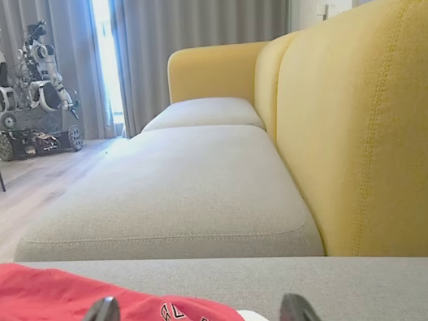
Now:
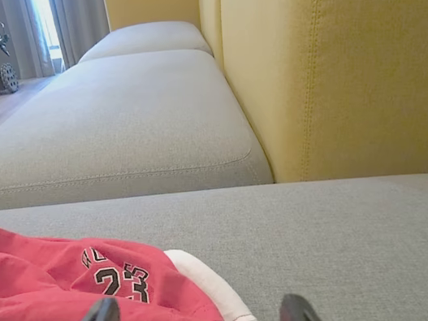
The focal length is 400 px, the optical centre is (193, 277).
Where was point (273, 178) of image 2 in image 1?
[324, 250]
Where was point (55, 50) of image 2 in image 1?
[118, 116]
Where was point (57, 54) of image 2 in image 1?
[119, 120]
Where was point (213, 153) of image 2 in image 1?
[270, 223]
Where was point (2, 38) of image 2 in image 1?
[73, 103]
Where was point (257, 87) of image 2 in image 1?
[313, 166]
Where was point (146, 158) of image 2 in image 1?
[208, 224]
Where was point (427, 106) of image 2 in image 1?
out of view
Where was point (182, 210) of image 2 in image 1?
[248, 274]
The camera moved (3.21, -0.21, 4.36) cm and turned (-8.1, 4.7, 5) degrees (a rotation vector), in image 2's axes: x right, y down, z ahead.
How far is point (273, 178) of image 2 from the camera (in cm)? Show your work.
Same point in image 1: (324, 250)
Lens distortion: small
Corrected for the turn = (324, 250) rotated by (8.1, -4.7, -5) degrees = (286, 184)
Parallax in x = 286 - 273 = 13 px
Pixels from centre = 286 - 193 = 93 px
Depth = (focal length × move right - pixels from centre × move ahead) / parallax = (400 × 3.21 - 93 × 4.36) / 13 = (1284 - 405.48) / 13 = 878.52 / 13 = 67.6 cm
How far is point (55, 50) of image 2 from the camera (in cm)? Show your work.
Same point in image 1: (118, 116)
Lens distortion: small
Corrected for the turn = (118, 116) rotated by (8.1, -4.7, -5) degrees = (59, 51)
Parallax in x = 59 - 55 = 4 px, too small to triangulate
Depth by eye ≈ 337.1 cm
